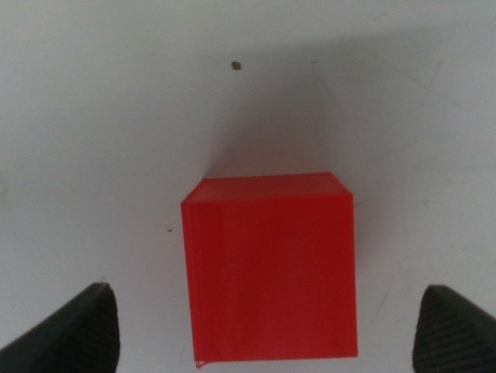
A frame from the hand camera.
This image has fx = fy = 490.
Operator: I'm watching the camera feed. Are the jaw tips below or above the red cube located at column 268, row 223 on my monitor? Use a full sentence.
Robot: The jaw tips appear below the red cube located at column 268, row 223 in the picture.
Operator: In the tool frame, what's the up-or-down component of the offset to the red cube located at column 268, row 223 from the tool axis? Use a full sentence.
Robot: Seen from the wrist camera, the red cube located at column 268, row 223 sits off the gripper axis vertically, at 15 mm up.
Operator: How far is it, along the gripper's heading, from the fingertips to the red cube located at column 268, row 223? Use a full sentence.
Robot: Along the gripper's pointing direction, the red cube located at column 268, row 223 lies ahead of the fingertips by 25 mm.
